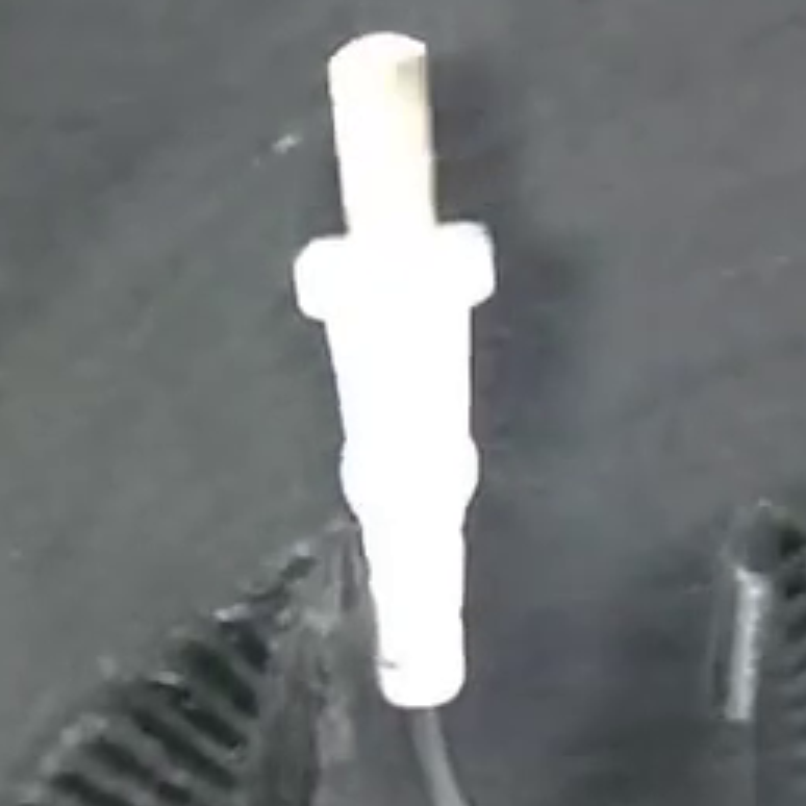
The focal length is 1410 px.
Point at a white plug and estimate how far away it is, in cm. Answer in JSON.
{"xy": [392, 360], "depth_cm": 12.0}
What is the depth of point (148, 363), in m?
0.13
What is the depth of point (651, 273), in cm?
12.9
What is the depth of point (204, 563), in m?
0.14
